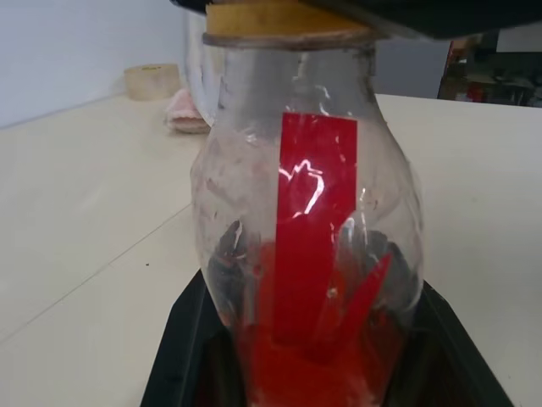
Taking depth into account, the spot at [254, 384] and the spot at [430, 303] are 1.6 in apart.
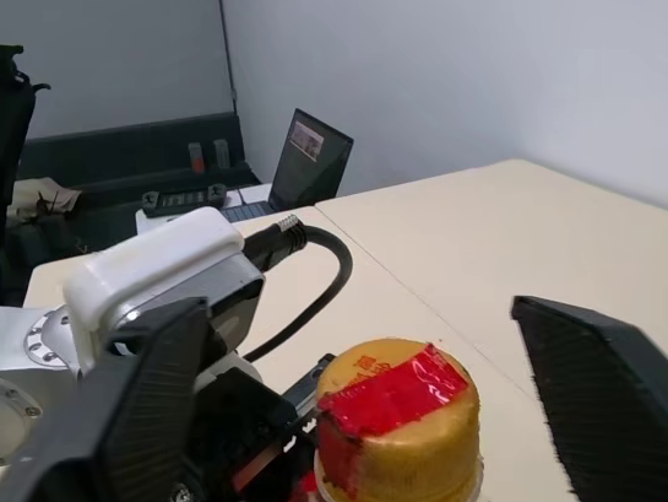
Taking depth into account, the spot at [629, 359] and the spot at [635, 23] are 29.1 in apart.
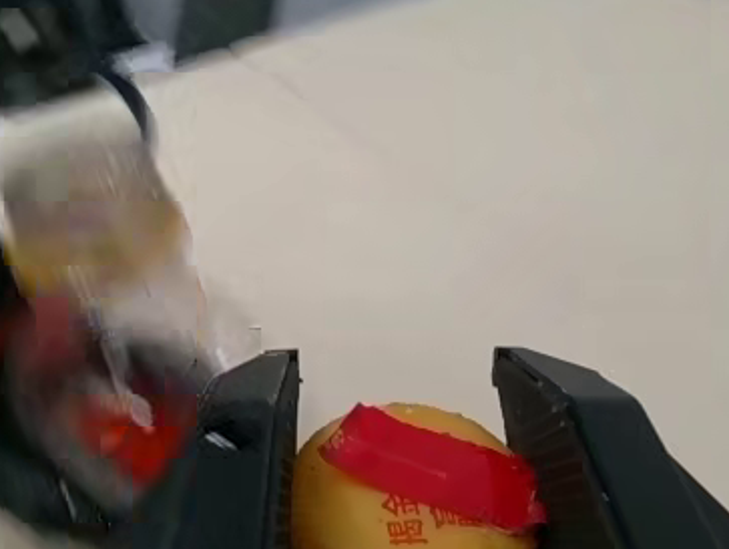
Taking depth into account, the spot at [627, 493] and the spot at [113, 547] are 1.7 in apart.
